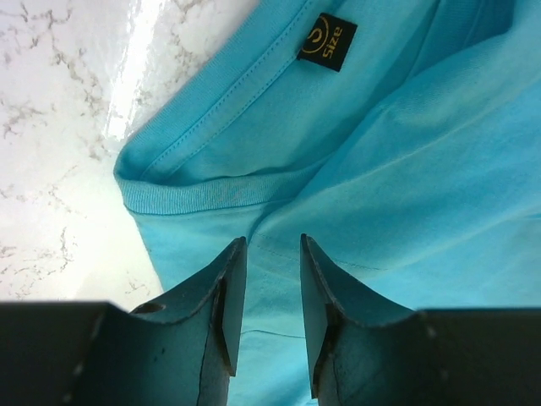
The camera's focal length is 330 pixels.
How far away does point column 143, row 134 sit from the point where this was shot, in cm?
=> roughly 13.5 centimeters
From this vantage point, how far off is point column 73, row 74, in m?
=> roughly 0.123 meters
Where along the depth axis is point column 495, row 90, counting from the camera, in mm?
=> roughly 133 millimeters
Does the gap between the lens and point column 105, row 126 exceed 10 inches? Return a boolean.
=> false
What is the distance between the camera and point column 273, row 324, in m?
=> roughly 0.224 meters
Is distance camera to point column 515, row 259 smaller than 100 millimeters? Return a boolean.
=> false
